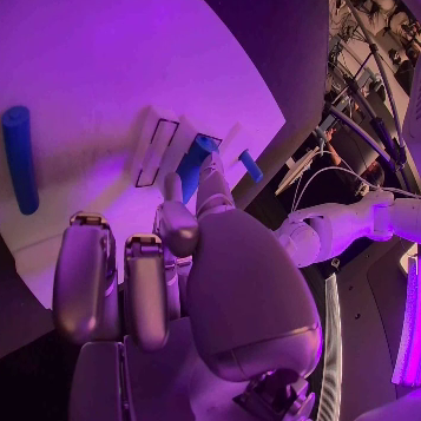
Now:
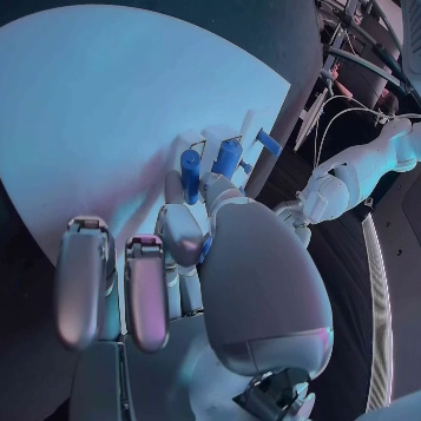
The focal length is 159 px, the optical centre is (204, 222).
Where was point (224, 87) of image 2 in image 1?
[215, 81]
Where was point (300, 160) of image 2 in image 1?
[278, 205]
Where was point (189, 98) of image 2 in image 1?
[173, 70]
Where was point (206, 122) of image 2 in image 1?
[187, 108]
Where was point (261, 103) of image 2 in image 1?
[251, 122]
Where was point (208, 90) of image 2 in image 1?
[196, 73]
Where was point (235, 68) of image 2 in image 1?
[231, 68]
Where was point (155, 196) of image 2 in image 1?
[110, 165]
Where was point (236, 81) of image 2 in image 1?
[230, 82]
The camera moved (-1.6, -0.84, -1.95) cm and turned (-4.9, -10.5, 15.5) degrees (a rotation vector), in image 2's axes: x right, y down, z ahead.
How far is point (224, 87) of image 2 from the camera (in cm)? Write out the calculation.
Match in image 1: (215, 81)
Lens distortion: too large to triangulate
Estimated depth ≈ 12.3 cm
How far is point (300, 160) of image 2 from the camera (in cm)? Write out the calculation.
Match in image 1: (278, 205)
Lens distortion: too large to triangulate
Estimated depth ≈ 183.4 cm
